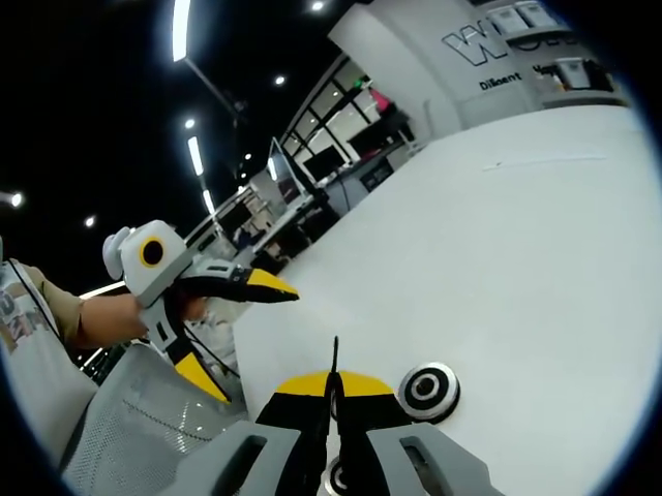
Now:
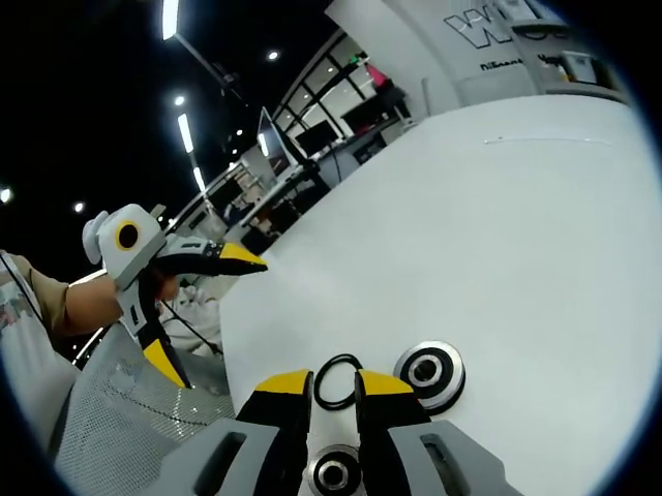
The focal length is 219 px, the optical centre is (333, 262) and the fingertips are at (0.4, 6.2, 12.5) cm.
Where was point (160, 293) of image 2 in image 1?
[186, 313]
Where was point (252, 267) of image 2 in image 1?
[282, 295]
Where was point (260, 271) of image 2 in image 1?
[291, 300]
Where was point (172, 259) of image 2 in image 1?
[197, 281]
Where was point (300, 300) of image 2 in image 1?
[314, 324]
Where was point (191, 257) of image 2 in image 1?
[217, 281]
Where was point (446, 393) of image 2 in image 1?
[441, 406]
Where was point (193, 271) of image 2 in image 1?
[219, 295]
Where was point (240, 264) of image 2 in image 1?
[269, 291]
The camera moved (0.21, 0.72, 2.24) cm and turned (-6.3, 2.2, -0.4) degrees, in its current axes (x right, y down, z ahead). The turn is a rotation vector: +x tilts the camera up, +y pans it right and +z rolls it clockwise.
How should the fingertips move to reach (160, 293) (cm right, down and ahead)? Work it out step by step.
In image 1: (186, 313)
Lens distortion: too large to triangulate
Depth by eye ≈ 19.8 cm
Right of the camera ≈ -20.5 cm
Down from the camera ≈ 3.8 cm
From the fingertips = (right, down, depth) − fingertips = (-20.5, 3.8, 19.8) − (0.4, 6.2, 12.5) = (-20.9, -2.4, 7.3) cm
Is that point where the fingertips would close? no
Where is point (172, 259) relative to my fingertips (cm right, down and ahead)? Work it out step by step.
In image 1: (197, 281)
Lens distortion: too large to triangulate
Depth by eye ≈ 18.0 cm
Right of the camera ≈ -16.6 cm
Down from the camera ≈ -0.3 cm
From the fingertips = (right, down, depth) − fingertips = (-16.6, -0.3, 18.0) − (0.4, 6.2, 12.5) = (-17.0, -6.5, 5.5) cm
Is that point where the fingertips would close? no
